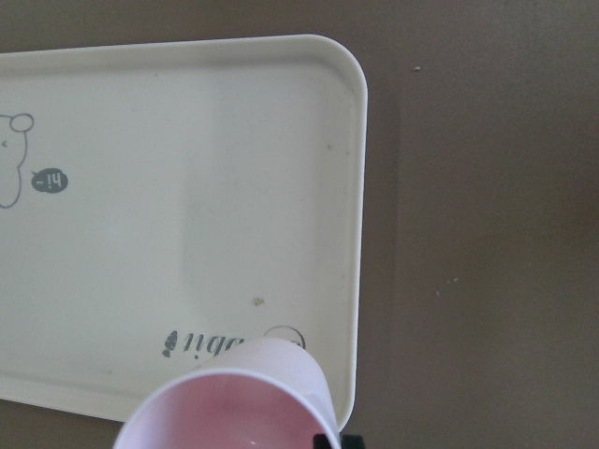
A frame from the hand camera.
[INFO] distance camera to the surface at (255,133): 0.25 m
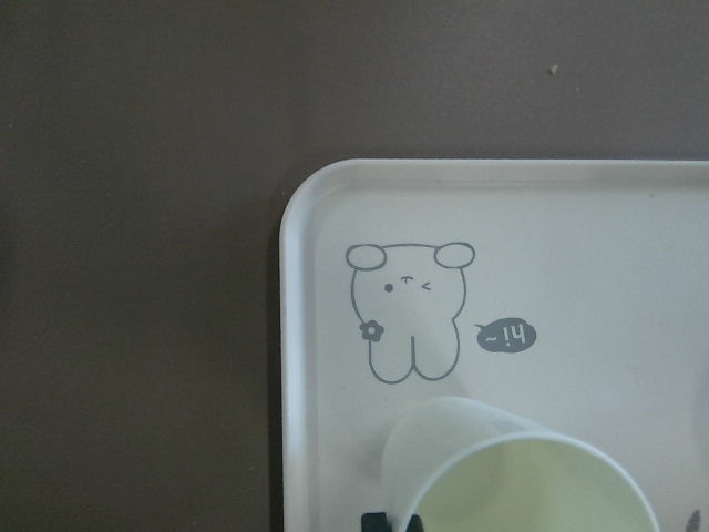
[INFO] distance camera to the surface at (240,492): 0.22 m
